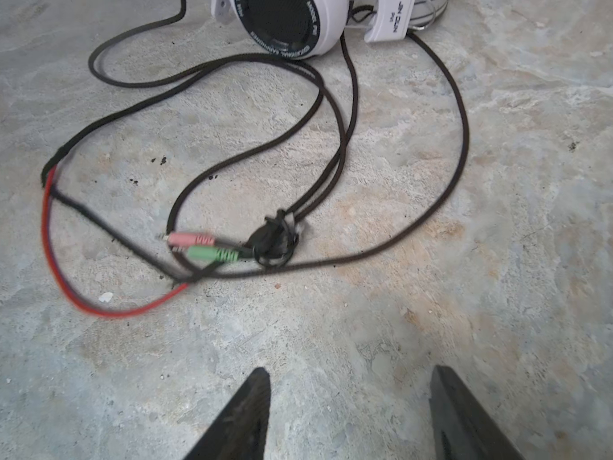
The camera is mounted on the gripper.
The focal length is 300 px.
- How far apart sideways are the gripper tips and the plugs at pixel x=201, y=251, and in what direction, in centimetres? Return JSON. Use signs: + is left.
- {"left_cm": 9.9}
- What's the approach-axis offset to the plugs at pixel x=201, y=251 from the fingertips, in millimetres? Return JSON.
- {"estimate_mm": 113}
